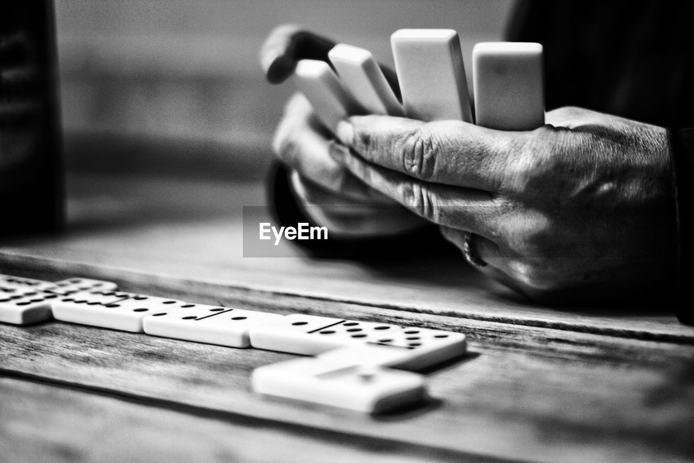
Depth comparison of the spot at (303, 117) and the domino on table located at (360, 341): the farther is the spot at (303, 117).
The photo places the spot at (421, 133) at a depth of 33.5 cm.
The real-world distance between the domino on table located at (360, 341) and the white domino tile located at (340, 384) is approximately 3.5 cm.
